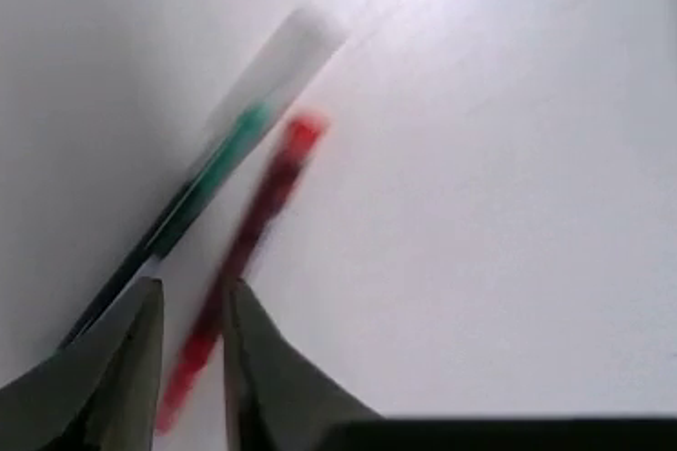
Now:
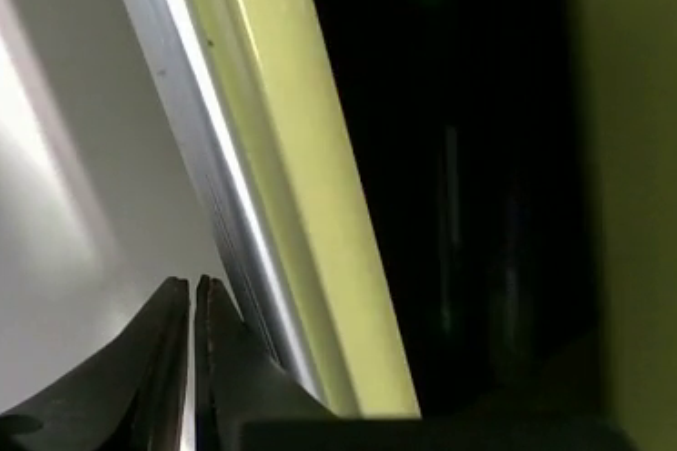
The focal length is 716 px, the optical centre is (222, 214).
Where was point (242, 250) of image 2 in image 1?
moved
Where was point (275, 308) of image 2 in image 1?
moved
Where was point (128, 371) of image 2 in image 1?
on the gripper
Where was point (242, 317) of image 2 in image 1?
on the gripper
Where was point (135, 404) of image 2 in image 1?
on the gripper
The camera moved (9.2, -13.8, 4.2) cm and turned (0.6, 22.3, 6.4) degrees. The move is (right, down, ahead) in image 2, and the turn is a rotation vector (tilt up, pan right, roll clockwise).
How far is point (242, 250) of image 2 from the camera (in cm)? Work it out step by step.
In image 1: it moved, so can't triangulate
Depth by eye ~ 10.8 cm
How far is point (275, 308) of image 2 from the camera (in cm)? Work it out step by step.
In image 1: it moved, so can't triangulate
Depth by eye ~ 10.9 cm
